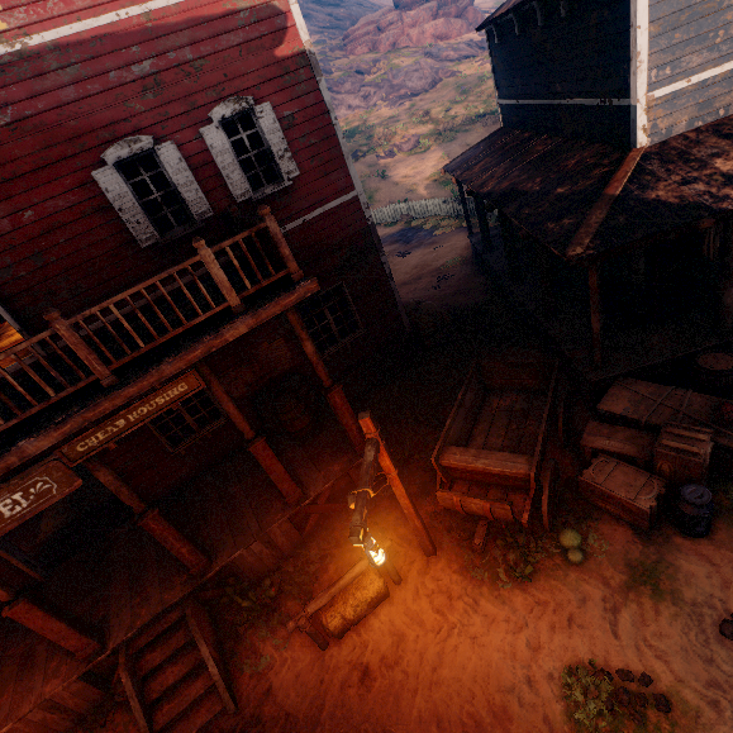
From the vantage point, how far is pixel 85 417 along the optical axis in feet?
17.1

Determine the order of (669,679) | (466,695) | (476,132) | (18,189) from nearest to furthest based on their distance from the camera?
(669,679), (466,695), (18,189), (476,132)

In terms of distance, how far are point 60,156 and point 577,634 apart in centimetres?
1070

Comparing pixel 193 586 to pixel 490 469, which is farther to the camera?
pixel 193 586

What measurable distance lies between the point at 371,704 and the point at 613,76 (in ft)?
36.2

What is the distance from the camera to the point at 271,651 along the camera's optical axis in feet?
22.3

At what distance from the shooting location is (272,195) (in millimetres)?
8560

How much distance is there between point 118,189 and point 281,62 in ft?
12.9

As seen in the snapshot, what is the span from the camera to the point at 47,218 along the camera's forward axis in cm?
695

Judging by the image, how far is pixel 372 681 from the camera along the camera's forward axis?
5921mm

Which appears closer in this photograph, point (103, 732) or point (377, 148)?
point (103, 732)

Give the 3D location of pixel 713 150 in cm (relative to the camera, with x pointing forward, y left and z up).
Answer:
(650, -569, 355)

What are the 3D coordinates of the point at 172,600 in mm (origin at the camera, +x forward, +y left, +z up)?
(7122, 3354, -4064)

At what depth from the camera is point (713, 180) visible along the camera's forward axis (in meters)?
6.06

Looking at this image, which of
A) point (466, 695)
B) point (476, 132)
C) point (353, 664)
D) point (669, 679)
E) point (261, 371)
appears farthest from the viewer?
point (476, 132)

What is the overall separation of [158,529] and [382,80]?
46972 millimetres

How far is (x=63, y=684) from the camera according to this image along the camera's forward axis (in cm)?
661

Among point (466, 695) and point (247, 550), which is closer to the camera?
point (466, 695)

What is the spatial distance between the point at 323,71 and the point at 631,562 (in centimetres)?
5303

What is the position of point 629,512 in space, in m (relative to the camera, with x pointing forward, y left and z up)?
(6.13, -4.05, -2.24)

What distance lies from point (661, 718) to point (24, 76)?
1215 centimetres

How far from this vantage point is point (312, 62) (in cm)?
810

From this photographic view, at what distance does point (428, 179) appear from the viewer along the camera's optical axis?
89.0 feet
